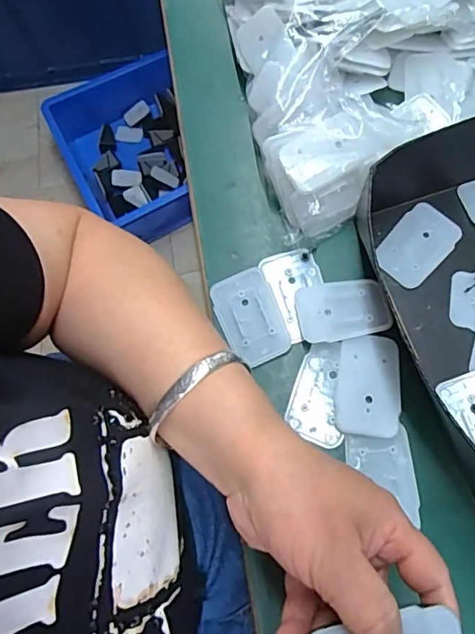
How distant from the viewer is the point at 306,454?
252 mm

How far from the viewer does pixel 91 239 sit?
12.86 inches

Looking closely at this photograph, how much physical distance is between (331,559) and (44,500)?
12.4 centimetres

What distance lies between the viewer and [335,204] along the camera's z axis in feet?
1.233

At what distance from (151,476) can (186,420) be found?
0.122 feet

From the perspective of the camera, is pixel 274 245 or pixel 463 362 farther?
pixel 274 245

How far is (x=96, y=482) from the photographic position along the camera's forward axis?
0.857ft

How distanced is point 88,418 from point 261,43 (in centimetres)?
32.1

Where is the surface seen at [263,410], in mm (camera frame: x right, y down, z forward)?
(14, 45, 264)

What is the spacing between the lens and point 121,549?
0.908ft

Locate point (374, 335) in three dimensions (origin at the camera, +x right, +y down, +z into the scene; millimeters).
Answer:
(101, 13, 364)

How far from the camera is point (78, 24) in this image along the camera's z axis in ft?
3.806

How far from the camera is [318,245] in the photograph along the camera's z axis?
39.4 centimetres

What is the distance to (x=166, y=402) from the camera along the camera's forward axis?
28.0cm

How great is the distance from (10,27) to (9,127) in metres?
0.276

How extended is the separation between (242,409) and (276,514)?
51mm

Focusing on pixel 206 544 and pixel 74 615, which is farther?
pixel 206 544

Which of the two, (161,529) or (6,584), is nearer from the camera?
(6,584)

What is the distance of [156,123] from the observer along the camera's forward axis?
1.241 m

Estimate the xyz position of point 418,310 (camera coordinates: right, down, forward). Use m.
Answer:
(0.137, -0.006, 0.371)

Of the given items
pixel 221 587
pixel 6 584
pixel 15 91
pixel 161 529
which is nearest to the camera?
pixel 6 584

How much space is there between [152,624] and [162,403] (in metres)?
0.109

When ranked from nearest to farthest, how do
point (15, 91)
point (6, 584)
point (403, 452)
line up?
point (6, 584), point (403, 452), point (15, 91)
